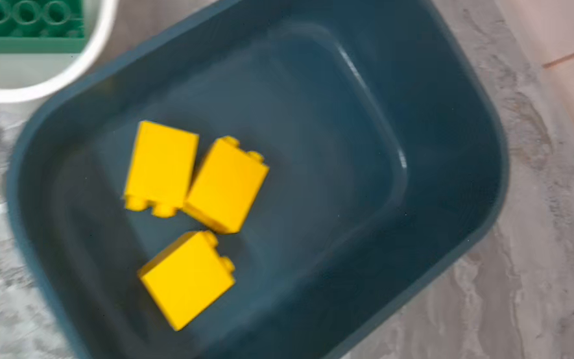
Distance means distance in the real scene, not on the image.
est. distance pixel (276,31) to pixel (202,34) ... 0.084 m
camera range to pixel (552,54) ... 0.416 m
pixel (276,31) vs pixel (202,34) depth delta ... 0.074 m
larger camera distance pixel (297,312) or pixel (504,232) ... Pixel (504,232)
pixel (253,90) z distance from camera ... 0.285 m
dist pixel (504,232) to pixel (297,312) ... 0.174 m
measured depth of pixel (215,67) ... 0.271 m
